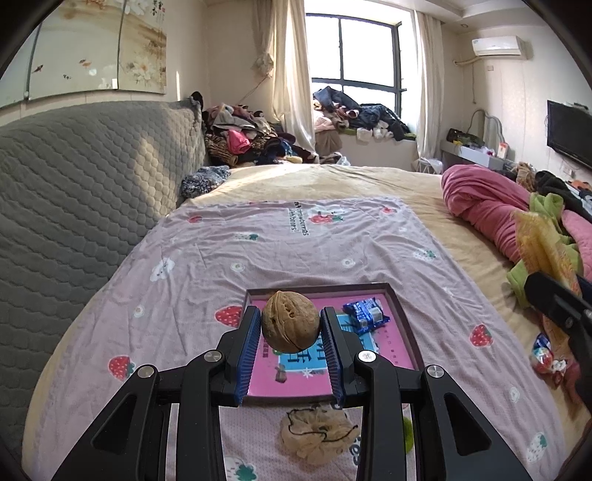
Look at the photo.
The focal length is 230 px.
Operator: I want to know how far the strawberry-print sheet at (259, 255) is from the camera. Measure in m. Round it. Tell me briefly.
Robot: 0.60 m.
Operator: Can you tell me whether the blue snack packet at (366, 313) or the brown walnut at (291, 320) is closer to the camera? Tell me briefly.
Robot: The brown walnut.
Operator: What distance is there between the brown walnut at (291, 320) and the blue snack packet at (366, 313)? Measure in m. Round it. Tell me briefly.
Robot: That's roughly 0.34 m.
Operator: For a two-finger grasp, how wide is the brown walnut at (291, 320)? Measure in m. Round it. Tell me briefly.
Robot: 0.03 m
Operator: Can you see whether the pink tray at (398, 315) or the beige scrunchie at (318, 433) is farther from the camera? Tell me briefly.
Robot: The pink tray lies farther out.
